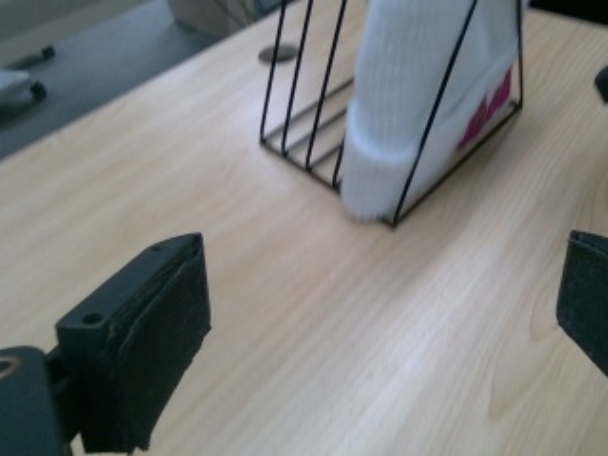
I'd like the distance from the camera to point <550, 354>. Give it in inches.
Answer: 9.0 inches
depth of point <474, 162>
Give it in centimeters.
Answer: 33.2 centimeters
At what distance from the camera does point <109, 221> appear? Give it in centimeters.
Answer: 34.8 centimeters
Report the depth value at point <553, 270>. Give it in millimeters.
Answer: 260 millimeters
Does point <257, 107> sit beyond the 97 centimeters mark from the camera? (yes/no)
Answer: no
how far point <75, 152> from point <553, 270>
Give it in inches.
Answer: 16.8 inches
